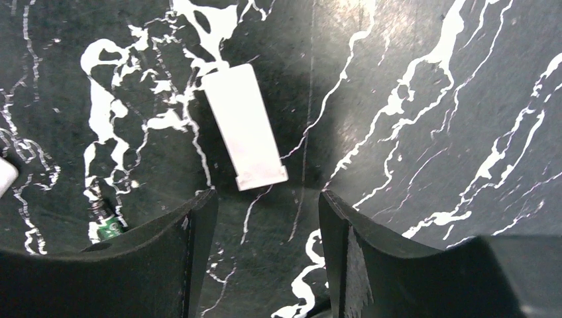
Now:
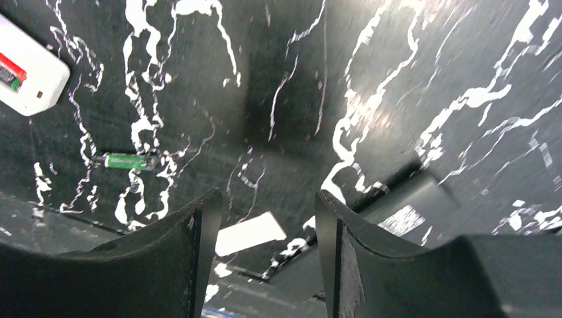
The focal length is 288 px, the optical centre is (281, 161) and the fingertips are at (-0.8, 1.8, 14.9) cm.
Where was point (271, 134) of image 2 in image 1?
[243, 239]
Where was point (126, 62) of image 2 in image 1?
[87, 166]
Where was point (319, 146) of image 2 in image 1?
[292, 250]
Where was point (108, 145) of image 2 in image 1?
[60, 240]
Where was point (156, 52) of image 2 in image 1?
[123, 160]
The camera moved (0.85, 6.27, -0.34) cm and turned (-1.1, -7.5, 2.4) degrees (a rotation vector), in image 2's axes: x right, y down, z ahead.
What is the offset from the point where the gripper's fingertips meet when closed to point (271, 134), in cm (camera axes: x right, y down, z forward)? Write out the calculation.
Match in image 1: (243, 239)
Lens distortion: small
Corrected for the turn = (243, 239) rotated by (1.1, 7.5, -2.4) degrees = (284, 233)
Shift in y = 233 - 134 = 99 px
Pixels from centre = 233 - 161 = 72 px
Depth = (focal length * move down - pixels from centre * move ahead) / shift = (288 * 6.27 - 72 * (-0.34)) / 99 = (1805.76 - (-24.48)) / 99 = 1830.24 / 99 = 18.5 cm
Right of the camera = (x - centre x) * depth / focal length = (271 - 281) * 18.5 / 288 = -0.6 cm
Down from the camera = (y - centre y) * depth / focal length = (134 - 161) * 18.5 / 288 = -1.7 cm
Offset = (right, down, depth) - fingertips = (-0.6, -1.7, 18.5) - (-0.8, 1.8, 14.9) = (0.2, -3.5, 3.6) cm
Would closing now pinch that exact spot? no
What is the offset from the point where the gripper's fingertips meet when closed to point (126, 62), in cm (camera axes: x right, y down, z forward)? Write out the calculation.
Match in image 1: (87, 166)
Lens distortion: small
Corrected for the turn = (87, 166) rotated by (1.1, 7.5, -2.4) degrees = (138, 167)
Shift in y = 167 - 62 = 105 px
Pixels from centre = 167 - 161 = 6 px
Depth = (focal length * move down - pixels from centre * move ahead) / shift = (288 * 6.27 - 6 * (-0.34)) / 105 = (1805.76 - (-2.04)) / 105 = 1807.8 / 105 = 17.2 cm
Right of the camera ≈ -9.4 cm
Down from the camera ≈ -6.0 cm
Offset = (right, down, depth) - fingertips = (-9.4, -6.0, 17.2) - (-0.8, 1.8, 14.9) = (-8.6, -7.8, 2.3) cm
Would closing now pinch that exact spot? no
